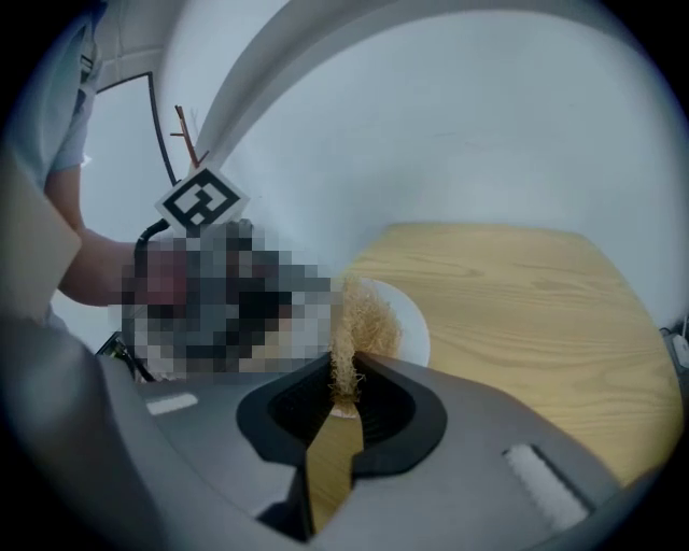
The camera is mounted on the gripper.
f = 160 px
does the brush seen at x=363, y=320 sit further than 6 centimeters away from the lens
Yes.
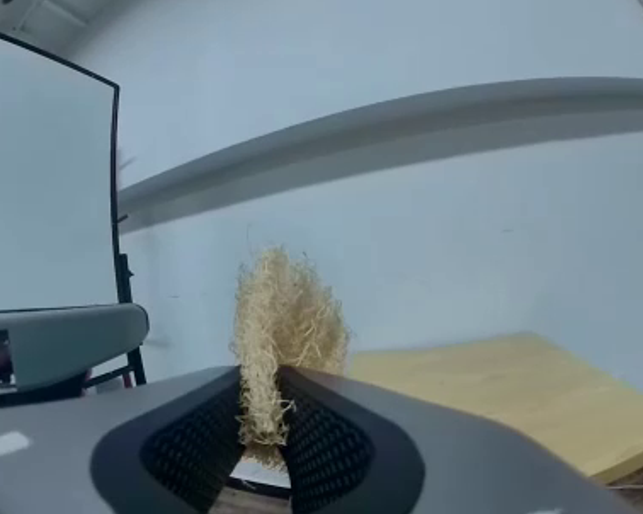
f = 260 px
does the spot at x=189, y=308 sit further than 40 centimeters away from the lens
Yes.
